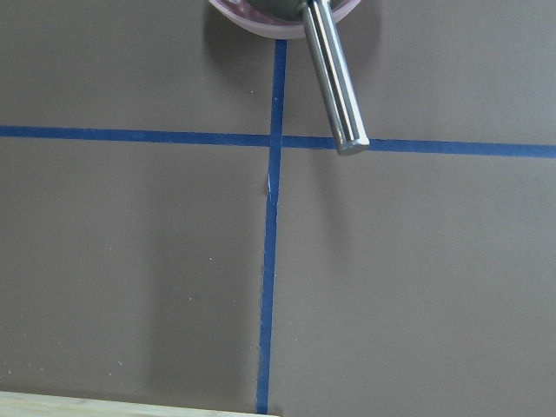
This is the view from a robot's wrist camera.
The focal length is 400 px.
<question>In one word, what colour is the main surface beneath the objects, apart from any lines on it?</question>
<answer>Grey</answer>
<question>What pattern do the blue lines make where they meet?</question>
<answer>A cross</answer>
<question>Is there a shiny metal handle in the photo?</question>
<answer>Yes, a shiny metal handle sticks out near the top of the photo.</answer>
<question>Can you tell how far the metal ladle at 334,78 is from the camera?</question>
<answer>9.1 inches</answer>
